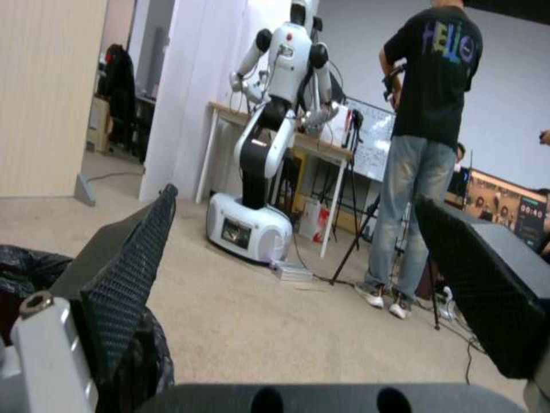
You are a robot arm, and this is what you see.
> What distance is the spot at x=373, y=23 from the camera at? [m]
Approximately 4.13 m
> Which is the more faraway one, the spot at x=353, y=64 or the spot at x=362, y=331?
The spot at x=353, y=64
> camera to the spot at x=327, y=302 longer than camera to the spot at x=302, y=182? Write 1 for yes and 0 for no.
0
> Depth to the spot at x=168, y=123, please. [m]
Approximately 1.92 m
